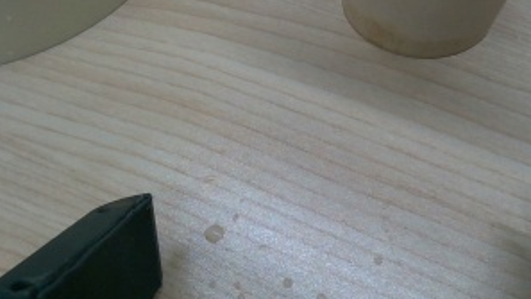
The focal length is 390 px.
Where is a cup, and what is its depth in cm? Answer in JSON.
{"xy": [422, 11], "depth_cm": 11.4}
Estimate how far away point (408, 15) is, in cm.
11.6
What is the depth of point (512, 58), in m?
0.131
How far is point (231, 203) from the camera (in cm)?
10.8
